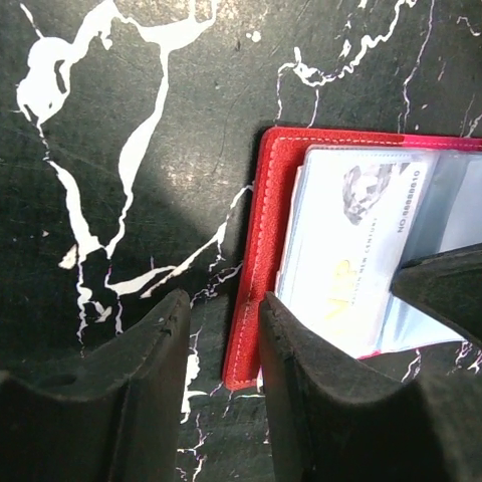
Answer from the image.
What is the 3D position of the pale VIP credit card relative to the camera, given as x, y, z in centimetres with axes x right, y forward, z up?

(4.6, 15.1, 2.0)

